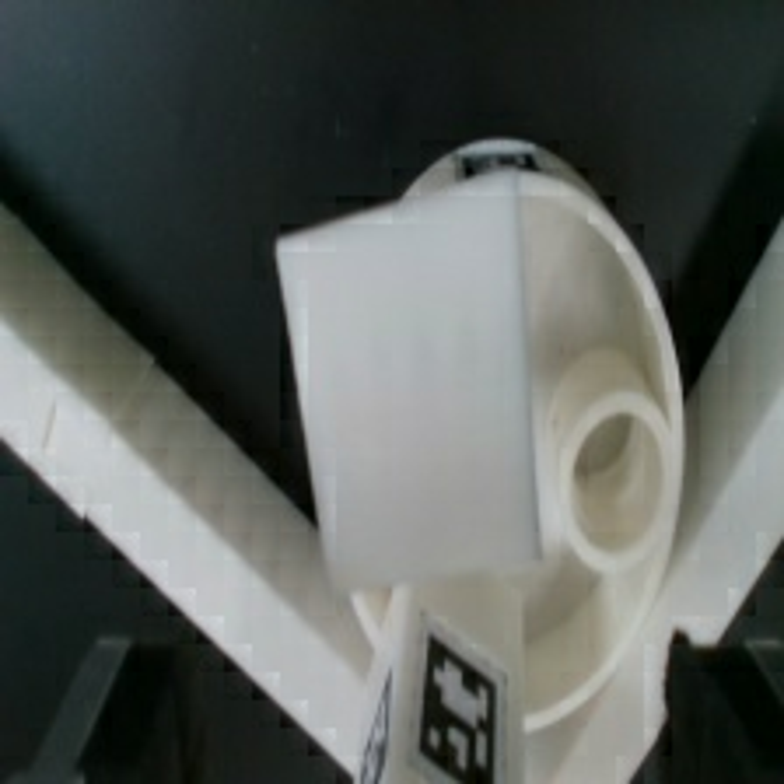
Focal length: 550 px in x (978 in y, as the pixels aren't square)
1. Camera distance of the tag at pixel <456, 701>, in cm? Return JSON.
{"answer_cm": 13.8}
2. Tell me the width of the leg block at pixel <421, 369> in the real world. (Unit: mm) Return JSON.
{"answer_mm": 34}
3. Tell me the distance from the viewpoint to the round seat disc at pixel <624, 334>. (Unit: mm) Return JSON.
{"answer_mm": 162}
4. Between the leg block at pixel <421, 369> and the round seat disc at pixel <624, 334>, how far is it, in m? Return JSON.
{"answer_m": 0.103}
